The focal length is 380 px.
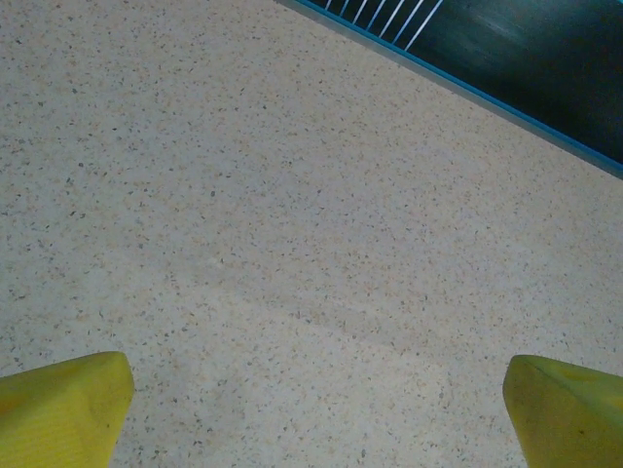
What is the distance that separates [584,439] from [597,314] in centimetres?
44.6

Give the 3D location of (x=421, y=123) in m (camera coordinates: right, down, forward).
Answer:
(0.124, -0.124, 0.425)

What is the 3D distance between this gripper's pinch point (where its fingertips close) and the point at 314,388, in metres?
0.213

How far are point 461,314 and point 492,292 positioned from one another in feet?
0.157

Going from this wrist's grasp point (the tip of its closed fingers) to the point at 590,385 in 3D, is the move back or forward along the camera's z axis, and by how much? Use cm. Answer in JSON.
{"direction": "back", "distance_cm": 2.0}

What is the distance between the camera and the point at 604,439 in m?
0.063

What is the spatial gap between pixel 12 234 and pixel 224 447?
20.4cm

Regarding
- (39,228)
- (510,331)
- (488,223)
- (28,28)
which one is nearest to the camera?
(39,228)

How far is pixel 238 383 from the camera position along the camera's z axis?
27.1 centimetres

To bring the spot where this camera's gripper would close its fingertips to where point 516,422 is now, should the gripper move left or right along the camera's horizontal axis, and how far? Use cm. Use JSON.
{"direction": "right", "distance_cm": 4.8}

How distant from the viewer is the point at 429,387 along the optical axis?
32.0 centimetres

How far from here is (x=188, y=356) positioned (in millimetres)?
267

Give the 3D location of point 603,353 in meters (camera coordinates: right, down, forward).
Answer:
(0.312, 0.128, 0.402)

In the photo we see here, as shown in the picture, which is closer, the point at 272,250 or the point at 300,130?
the point at 272,250

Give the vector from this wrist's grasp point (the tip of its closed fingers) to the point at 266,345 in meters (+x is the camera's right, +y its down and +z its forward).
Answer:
(-0.036, 0.051, 0.194)

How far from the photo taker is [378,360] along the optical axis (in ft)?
1.028

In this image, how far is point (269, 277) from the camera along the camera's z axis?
306mm

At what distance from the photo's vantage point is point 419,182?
394 mm

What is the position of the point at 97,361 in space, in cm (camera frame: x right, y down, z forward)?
(-4.7, 2.8, 8.3)

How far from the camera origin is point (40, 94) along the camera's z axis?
293 mm

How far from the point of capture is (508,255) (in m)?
0.402

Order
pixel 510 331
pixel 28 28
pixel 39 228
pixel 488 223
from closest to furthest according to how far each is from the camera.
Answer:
pixel 39 228
pixel 28 28
pixel 510 331
pixel 488 223

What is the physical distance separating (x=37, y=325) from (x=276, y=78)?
290 millimetres

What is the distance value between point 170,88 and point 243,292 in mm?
193

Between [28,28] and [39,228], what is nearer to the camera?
[39,228]

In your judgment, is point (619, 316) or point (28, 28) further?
point (619, 316)

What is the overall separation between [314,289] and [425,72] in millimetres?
320
